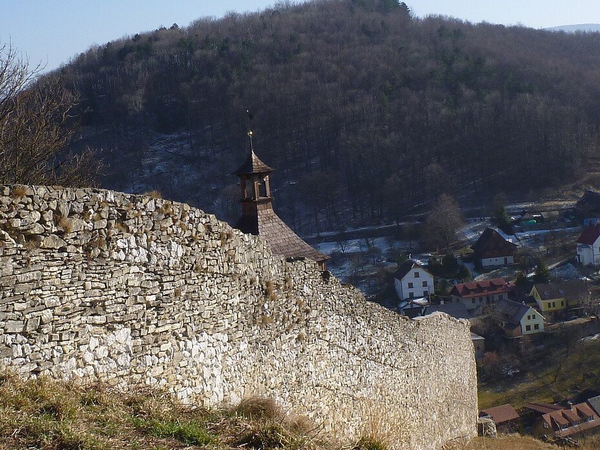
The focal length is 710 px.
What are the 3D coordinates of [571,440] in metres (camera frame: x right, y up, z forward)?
(5.82, -4.63, 16.80)

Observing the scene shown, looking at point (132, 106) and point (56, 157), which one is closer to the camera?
point (56, 157)

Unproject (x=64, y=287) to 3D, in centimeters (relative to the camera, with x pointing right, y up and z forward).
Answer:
(-265, -69, 782)

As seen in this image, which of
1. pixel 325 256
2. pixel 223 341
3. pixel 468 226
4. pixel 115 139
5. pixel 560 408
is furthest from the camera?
pixel 468 226

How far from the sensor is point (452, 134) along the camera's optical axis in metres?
78.3

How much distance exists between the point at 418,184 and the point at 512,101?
1630 cm

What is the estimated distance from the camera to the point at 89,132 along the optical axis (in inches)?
1987

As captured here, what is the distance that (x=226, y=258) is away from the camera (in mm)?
10473

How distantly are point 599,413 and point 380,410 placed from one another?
23.3 meters

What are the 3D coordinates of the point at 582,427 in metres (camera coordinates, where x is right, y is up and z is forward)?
(11.66, -8.38, 32.40)

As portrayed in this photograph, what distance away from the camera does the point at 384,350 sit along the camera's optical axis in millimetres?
15733

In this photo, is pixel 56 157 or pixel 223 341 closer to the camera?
pixel 223 341

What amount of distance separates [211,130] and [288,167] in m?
10.4

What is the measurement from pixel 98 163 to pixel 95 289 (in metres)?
16.9

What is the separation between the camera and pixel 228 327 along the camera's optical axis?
10355 mm

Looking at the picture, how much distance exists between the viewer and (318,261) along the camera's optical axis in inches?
795

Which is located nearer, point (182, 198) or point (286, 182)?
point (182, 198)

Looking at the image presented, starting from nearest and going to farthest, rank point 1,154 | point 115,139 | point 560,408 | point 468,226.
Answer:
1. point 1,154
2. point 560,408
3. point 115,139
4. point 468,226

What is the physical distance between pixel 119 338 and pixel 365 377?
7317 millimetres

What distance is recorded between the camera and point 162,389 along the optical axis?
8752 mm

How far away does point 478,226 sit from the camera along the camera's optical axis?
228 ft

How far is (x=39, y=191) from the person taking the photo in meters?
7.63

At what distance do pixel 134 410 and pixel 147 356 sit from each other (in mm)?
1994
